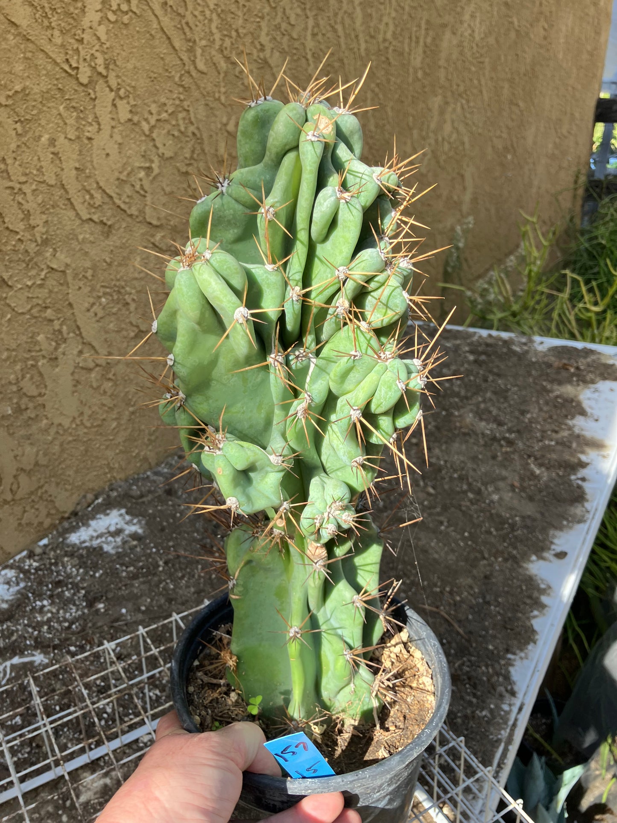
Report the depth value at the blue label tag seen at [299, 756]. Answer in meters. 0.507
I'd like the distance from the camera to the pot rim seen at [346, 777]. Answer in meters. 0.490
Range to the point at [298, 480] (meters)? 0.521
